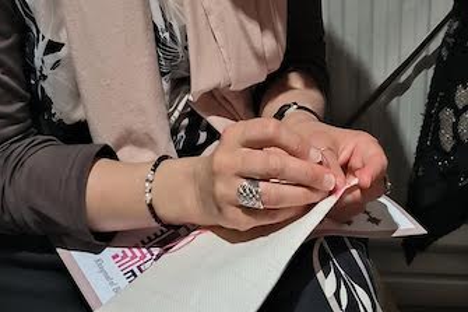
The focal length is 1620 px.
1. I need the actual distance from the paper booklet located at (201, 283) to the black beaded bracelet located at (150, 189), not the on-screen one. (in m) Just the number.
0.1
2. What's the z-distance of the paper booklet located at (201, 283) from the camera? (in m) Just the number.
1.4
